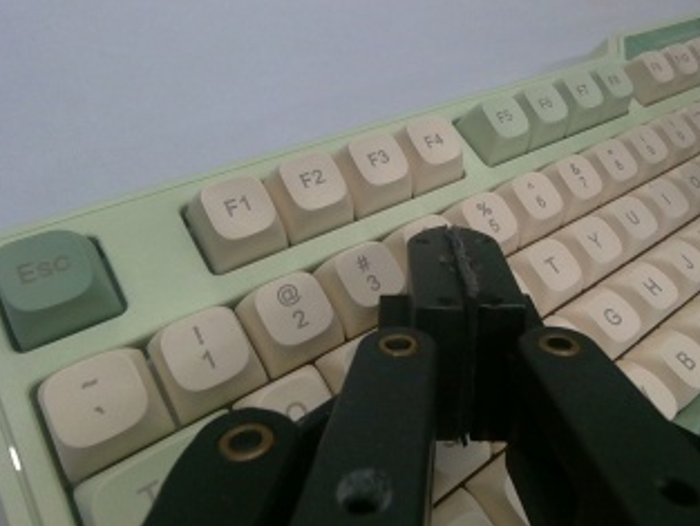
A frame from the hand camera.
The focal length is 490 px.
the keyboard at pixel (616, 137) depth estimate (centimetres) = 15.3
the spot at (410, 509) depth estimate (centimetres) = 4.6
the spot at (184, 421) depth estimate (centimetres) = 9.4
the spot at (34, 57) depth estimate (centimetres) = 18.1
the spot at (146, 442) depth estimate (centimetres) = 9.0
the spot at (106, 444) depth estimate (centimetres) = 8.5
